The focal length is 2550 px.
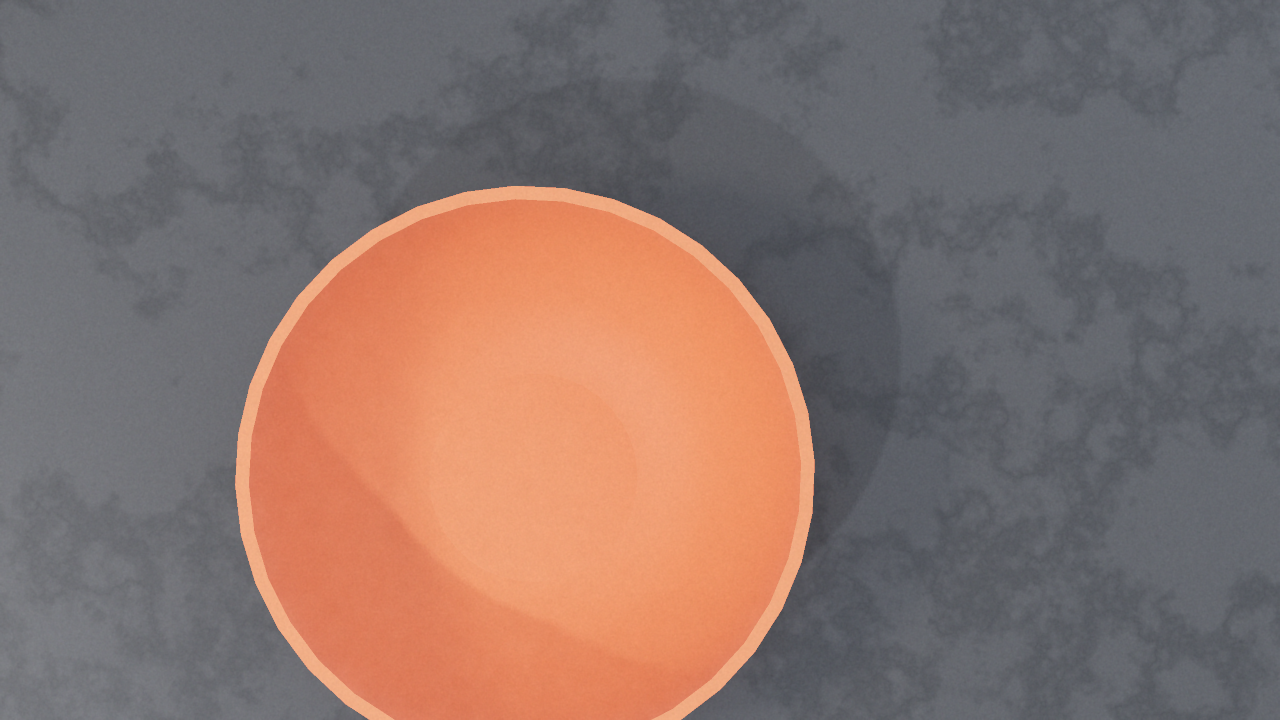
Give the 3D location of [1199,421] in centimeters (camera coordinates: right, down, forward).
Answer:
(13.4, 1.5, 61.3)

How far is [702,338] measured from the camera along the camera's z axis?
0.59 meters

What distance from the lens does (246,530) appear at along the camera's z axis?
56.1 cm

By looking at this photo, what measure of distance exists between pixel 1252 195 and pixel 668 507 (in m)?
0.16

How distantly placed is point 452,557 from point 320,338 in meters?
0.06

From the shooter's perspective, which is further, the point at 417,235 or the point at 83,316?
the point at 83,316

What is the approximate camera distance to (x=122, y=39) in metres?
0.62

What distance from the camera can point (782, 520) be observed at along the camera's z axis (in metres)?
0.57

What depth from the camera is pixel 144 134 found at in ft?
2.02

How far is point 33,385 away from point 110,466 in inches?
1.06

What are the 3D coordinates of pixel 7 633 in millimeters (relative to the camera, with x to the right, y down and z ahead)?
(-151, 65, 609)

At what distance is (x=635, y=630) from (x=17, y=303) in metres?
0.17

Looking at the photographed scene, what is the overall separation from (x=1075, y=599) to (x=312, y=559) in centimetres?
18.1

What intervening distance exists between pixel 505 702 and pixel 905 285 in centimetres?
13.8

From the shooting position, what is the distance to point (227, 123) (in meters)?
0.62

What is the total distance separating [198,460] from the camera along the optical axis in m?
0.61

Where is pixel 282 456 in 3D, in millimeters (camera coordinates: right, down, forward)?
(-81, 22, 581)

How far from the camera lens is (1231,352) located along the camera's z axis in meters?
0.61

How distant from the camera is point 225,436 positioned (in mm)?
612
